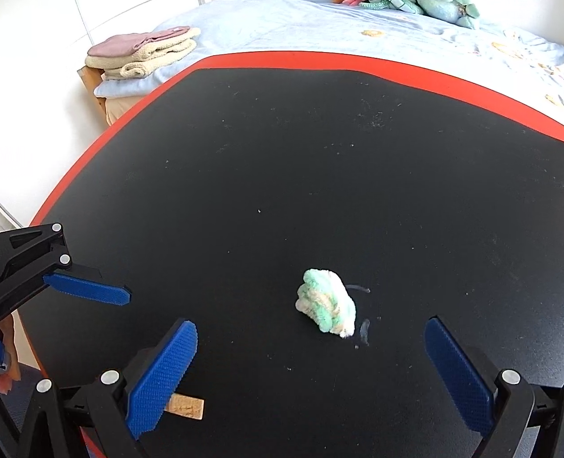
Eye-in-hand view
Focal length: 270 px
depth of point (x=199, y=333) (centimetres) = 14.6
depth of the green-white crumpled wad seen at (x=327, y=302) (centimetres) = 12.6
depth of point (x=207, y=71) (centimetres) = 38.8
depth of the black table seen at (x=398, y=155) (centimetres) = 20.0
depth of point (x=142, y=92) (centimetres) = 62.0
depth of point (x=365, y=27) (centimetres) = 64.1
